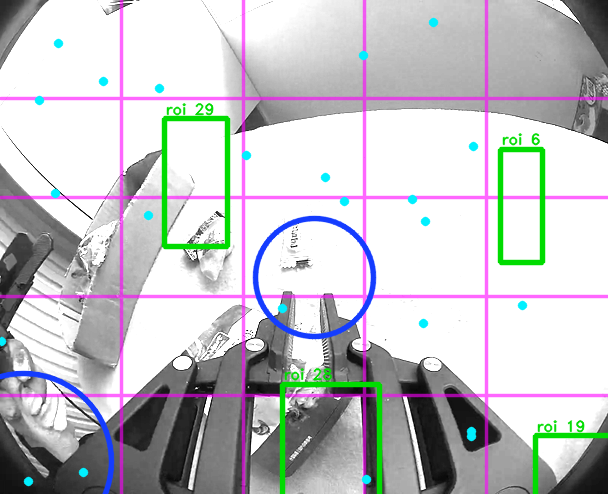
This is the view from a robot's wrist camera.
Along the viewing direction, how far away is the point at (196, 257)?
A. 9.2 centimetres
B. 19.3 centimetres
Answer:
B. 19.3 centimetres
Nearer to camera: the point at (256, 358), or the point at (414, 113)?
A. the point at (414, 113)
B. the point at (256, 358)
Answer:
B. the point at (256, 358)
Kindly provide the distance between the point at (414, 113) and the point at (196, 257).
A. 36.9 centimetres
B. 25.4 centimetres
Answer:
B. 25.4 centimetres
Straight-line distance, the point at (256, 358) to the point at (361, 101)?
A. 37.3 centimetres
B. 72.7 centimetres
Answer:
B. 72.7 centimetres
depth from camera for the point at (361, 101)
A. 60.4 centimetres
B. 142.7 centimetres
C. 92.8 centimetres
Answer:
A. 60.4 centimetres
